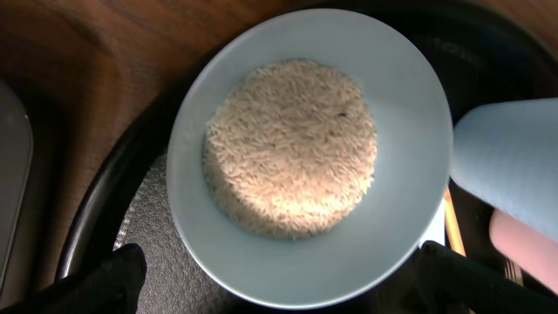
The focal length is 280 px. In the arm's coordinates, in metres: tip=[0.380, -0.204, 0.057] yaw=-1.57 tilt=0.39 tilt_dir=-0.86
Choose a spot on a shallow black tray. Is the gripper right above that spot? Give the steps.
Shallow black tray: pixel (494, 66)
Where the gripper would land: (250, 206)
Offset right in the image ≈ 0.153 m
Offset up in the image ≈ 0.073 m
Image right, in the arm's axes = (cos(yaw), sin(yaw)) = (cos(-1.57), sin(-1.57)) = (0.001, -1.000)
Image up, in the arm's axes = (-sin(yaw), cos(yaw)) = (1.000, 0.001)
Move = offset right × image right + offset up × image up = 0.153 × (0.001, -1.000) + 0.073 × (1.000, 0.001) = (0.073, -0.153) m
Goal = tip + move = (0.380, -0.204) + (0.073, -0.153) = (0.453, -0.357) m
Length of the move = √(0.073² + (-0.153)²) = 0.170 m
Lined up (within 0.02 m)? 0.170 ≥ 0.02, so no
